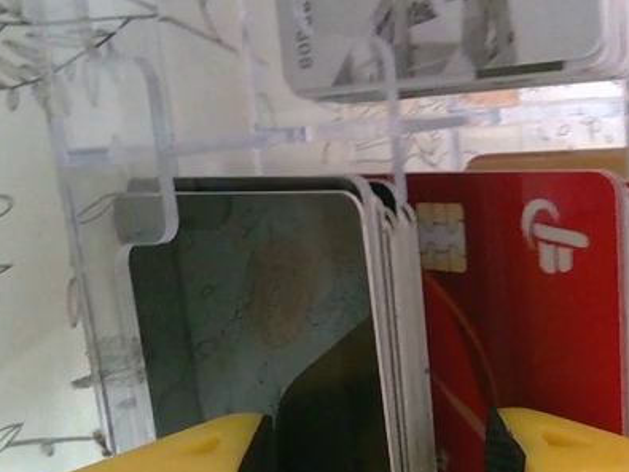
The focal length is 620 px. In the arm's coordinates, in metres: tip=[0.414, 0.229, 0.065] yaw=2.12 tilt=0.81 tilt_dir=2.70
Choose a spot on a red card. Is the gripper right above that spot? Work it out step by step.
Red card: at (545, 283)
Going straight down, the gripper lands at: (381, 439)
Offset right in the image ≈ 0.015 m
Offset up in the image ≈ 0.024 m
Image right, in the arm's axes = (cos(yaw), sin(yaw)) = (cos(2.12), sin(2.12)) = (-0.522, 0.853)
Image up, in the arm's axes = (-sin(yaw), cos(yaw)) = (-0.853, -0.522)
Move = offset right × image right + offset up × image up = 0.015 × (-0.522, 0.853) + 0.024 × (-0.853, -0.522) = (-0.028, 0.000) m
New position = tip + move = (0.414, 0.229) + (-0.028, 0.000) = (0.386, 0.229) m
Length of the move = √((-0.028)² + 0.000²) = 0.028 m
Lined up (within 0.02 m)? 0.028 ≥ 0.02, so no
